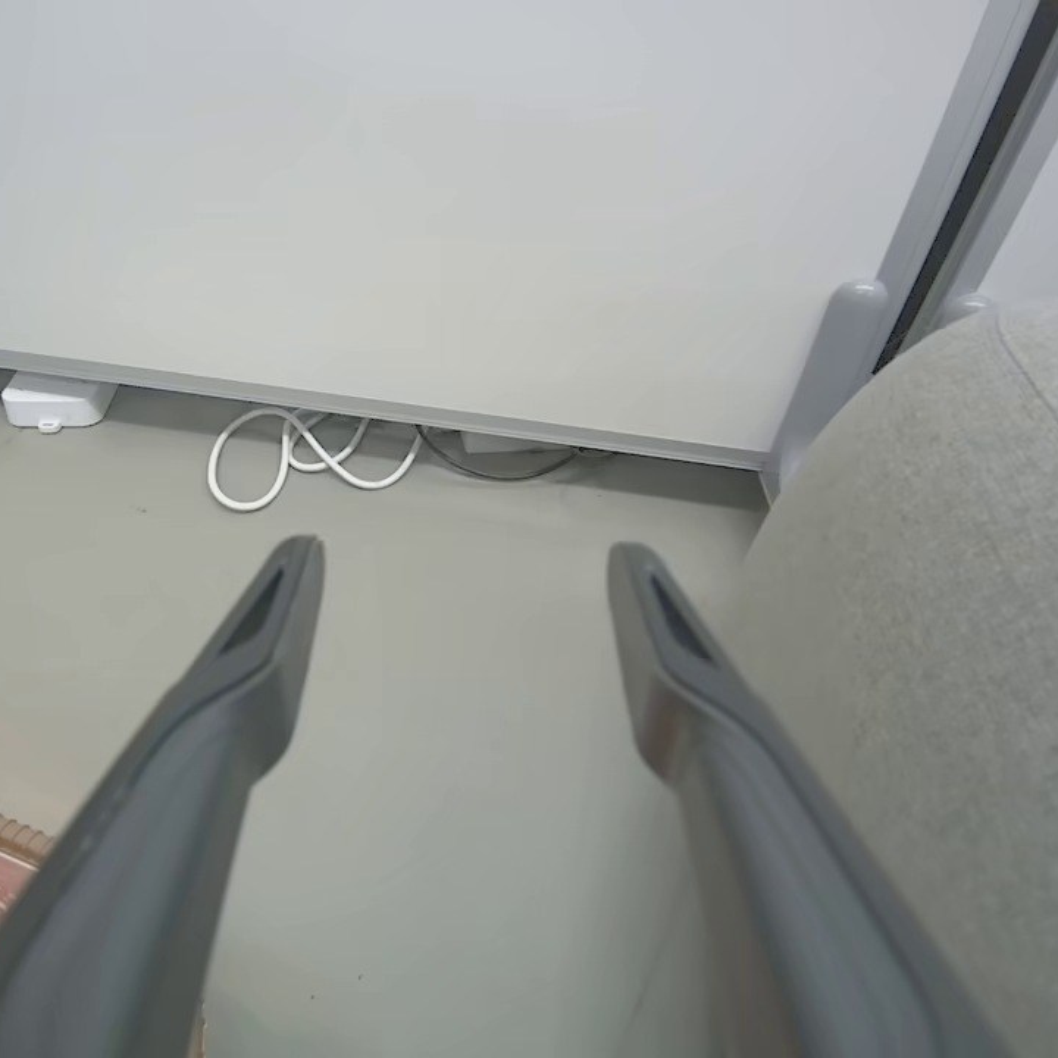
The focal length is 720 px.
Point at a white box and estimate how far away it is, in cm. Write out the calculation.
Position in the image: (47, 401)
Edge pixels: (1, 397), (106, 412)
Apparent size = √((106 − 1)² + (412 − 397)²) = 106 px
Actual size ≈ 10.1 cm
Depth = focal length × actual size / apparent size = 720 × 10.1 / 106 = 68.6 cm
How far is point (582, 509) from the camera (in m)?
0.688
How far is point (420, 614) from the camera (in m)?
0.576
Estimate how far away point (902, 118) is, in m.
0.457
